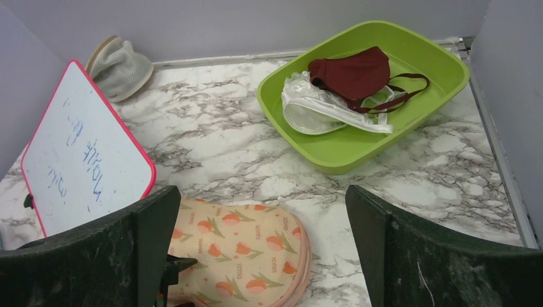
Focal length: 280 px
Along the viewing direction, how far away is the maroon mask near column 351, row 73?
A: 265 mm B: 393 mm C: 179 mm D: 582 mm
D
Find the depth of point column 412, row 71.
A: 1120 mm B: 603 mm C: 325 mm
B
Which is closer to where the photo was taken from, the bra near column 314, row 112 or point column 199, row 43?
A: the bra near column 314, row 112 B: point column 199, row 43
A
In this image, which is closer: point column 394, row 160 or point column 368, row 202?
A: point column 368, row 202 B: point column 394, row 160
A
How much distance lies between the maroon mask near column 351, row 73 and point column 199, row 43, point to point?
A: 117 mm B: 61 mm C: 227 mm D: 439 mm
D
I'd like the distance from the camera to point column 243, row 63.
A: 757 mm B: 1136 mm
A
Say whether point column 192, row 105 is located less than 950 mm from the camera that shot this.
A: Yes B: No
A
